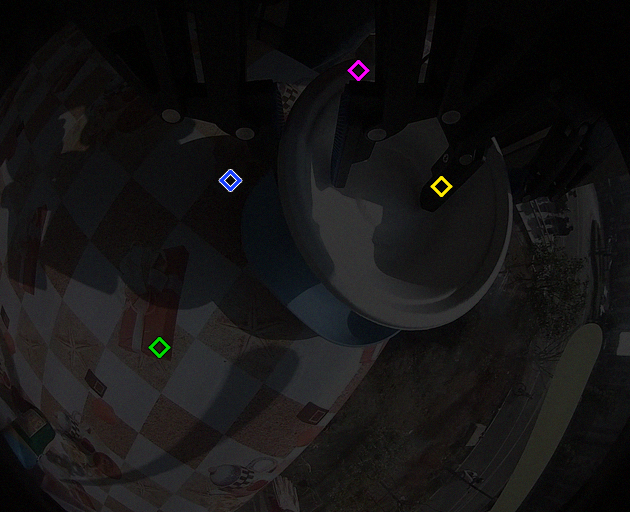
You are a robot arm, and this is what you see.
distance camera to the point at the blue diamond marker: 15 cm.
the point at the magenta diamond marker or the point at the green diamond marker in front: The point at the magenta diamond marker.
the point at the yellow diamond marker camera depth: 12 cm.
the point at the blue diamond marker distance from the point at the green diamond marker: 13 cm.
